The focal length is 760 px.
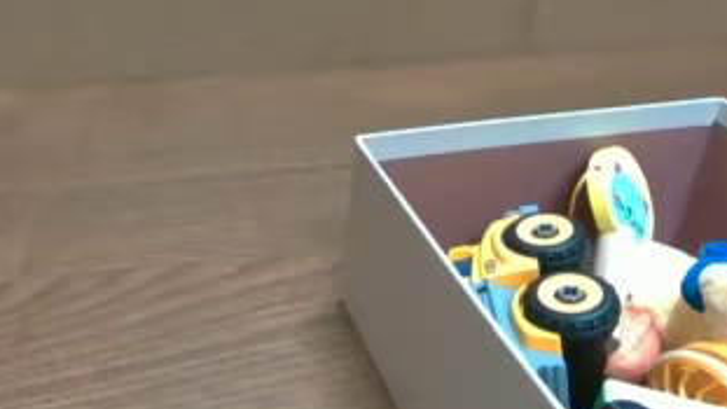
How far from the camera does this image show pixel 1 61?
0.548 metres

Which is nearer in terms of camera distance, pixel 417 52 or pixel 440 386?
pixel 440 386

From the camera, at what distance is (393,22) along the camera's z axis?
0.636 meters

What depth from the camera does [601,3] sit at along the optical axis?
2.260ft

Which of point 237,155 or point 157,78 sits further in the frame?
point 157,78

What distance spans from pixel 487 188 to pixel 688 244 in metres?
0.130

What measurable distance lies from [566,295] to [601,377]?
0.033m

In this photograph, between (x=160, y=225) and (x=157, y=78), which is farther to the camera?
(x=157, y=78)

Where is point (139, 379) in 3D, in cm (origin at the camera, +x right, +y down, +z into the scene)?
(-9.8, 7.7, 32.5)

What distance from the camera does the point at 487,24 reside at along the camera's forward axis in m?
0.665

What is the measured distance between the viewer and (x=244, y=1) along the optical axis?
0.585 meters

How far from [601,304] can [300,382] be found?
0.415 feet

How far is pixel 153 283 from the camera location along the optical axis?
382 millimetres

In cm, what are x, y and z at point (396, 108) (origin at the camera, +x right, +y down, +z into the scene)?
(2.2, -7.2, 57.6)

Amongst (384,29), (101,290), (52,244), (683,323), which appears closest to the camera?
(683,323)

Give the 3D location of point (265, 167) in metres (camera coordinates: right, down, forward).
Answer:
(-0.065, -0.024, 0.492)

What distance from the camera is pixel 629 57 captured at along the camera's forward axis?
2.261ft

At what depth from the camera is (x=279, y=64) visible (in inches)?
24.51

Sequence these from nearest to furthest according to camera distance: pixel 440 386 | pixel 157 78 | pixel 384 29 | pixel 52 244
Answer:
1. pixel 440 386
2. pixel 52 244
3. pixel 157 78
4. pixel 384 29

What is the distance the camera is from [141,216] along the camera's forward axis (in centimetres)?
43.2

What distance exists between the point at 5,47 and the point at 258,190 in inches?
9.81

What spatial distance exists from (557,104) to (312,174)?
0.217 m

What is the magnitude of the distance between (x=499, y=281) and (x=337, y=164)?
0.200 metres
